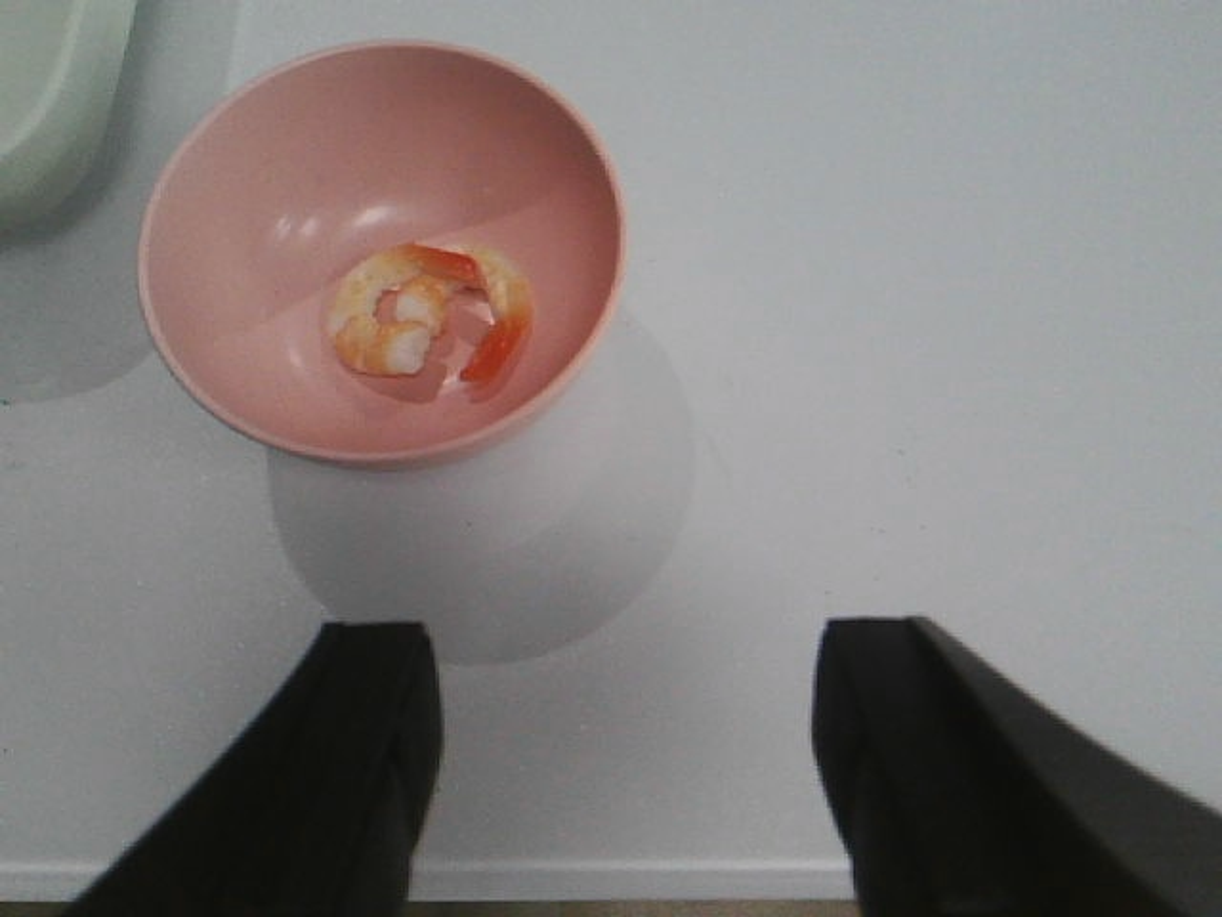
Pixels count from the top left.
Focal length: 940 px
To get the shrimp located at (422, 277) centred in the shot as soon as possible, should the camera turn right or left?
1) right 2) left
2
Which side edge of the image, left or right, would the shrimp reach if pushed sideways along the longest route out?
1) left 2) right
2
